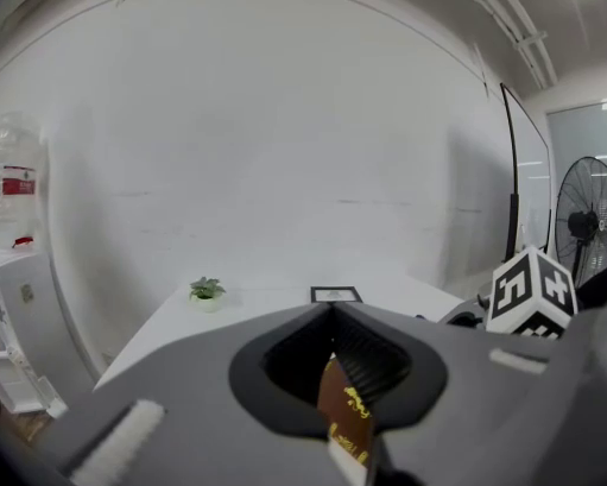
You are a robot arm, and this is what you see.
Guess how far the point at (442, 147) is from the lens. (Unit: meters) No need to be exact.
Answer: 0.63 meters
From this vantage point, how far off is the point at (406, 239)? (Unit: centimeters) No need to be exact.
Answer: 69 centimeters
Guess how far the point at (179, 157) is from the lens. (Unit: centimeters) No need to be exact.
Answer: 47 centimeters
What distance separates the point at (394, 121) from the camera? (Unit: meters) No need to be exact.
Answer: 0.56 meters
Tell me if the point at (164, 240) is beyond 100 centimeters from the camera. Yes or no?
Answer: no
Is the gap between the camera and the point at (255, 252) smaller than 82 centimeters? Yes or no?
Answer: yes
